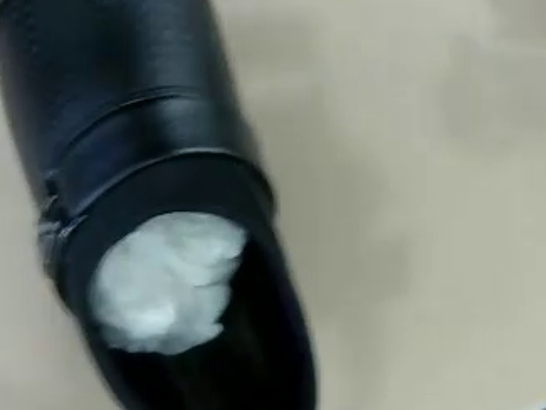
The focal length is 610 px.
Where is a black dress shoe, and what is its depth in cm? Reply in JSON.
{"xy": [130, 128], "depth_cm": 17.1}
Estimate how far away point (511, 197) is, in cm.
29.0
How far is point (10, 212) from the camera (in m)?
0.244
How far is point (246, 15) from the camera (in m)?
0.240
